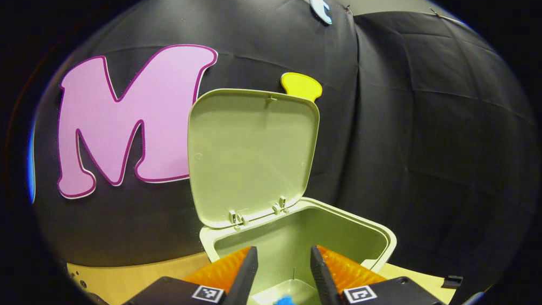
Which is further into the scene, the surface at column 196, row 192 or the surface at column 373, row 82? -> I think the surface at column 373, row 82.
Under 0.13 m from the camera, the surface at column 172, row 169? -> no
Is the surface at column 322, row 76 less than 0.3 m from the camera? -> no
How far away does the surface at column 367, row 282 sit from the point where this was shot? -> Around 0.06 m.
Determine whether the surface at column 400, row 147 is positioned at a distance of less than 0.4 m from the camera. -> no
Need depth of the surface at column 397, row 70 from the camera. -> Approximately 0.54 m.
